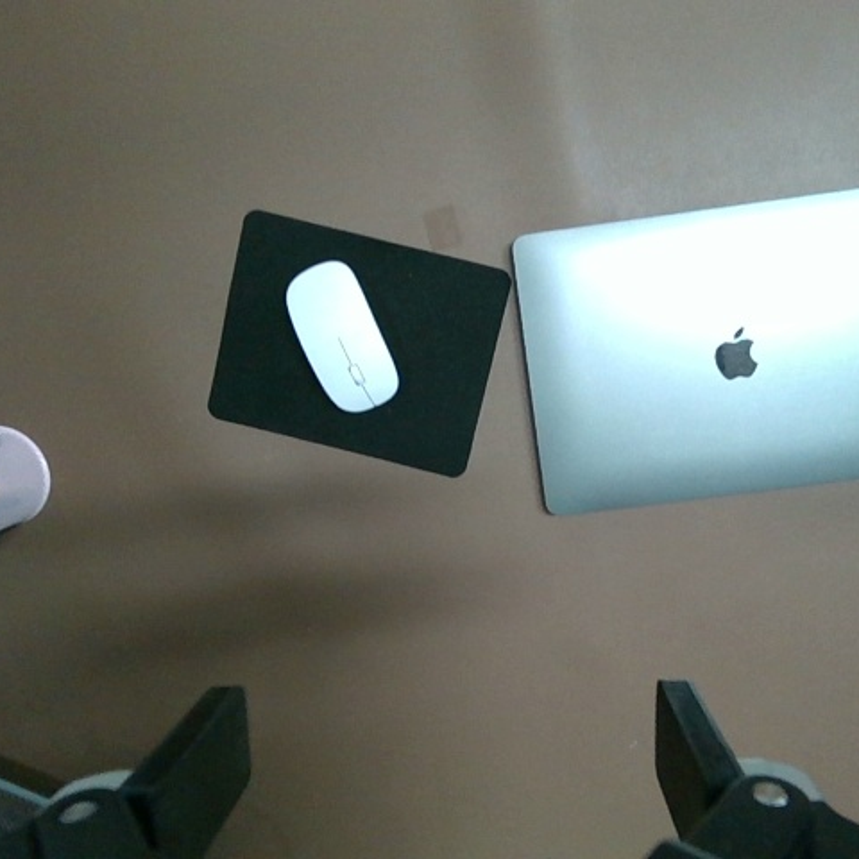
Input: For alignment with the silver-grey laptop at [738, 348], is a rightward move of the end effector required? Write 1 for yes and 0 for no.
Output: 1
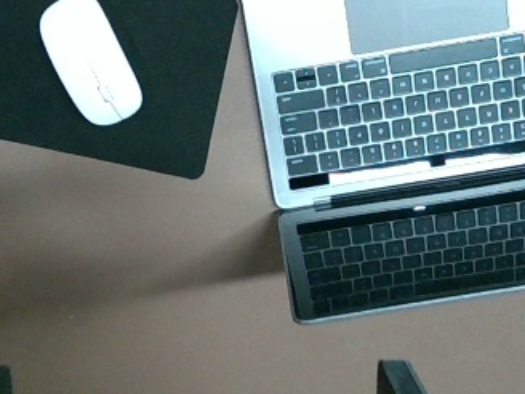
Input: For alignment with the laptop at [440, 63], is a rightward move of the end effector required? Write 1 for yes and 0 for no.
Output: 1
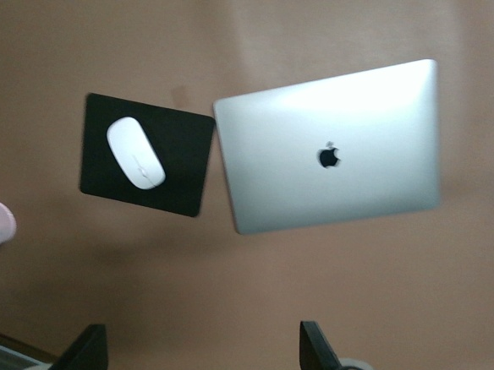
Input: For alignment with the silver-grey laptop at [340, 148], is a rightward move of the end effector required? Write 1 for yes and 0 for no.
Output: 1
